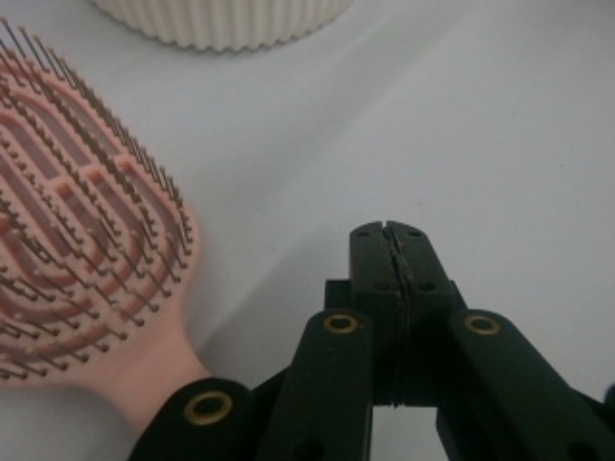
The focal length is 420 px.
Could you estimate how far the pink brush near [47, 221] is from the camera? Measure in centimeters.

13.3

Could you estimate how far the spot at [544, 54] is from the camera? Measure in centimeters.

20.9

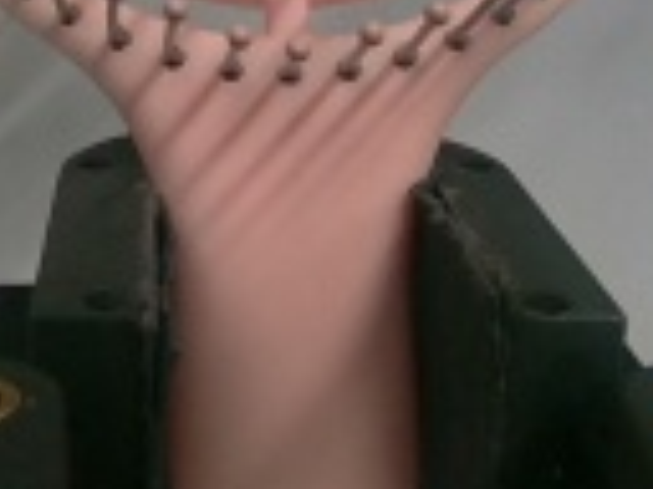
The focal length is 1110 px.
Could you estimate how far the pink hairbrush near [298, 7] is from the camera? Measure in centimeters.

8.3

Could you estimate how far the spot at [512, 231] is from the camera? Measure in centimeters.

8.7

